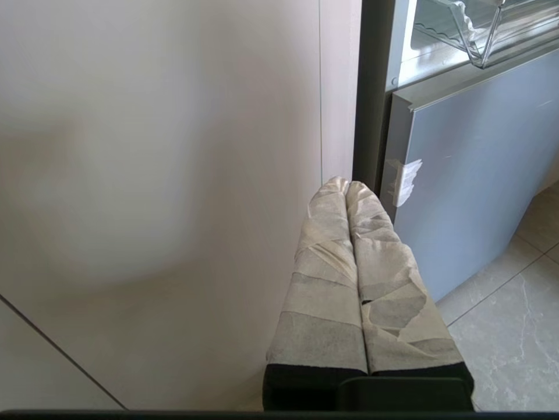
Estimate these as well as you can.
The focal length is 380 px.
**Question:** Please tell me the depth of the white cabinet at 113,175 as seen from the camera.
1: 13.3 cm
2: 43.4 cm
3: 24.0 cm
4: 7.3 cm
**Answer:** 2

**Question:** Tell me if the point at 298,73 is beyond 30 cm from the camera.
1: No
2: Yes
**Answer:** 2

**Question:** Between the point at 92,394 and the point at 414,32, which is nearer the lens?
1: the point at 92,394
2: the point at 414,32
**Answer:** 2

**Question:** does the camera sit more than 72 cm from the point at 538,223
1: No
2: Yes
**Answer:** 2

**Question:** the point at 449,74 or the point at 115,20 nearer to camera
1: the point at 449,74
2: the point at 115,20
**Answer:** 2

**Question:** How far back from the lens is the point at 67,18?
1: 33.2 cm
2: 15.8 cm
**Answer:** 1

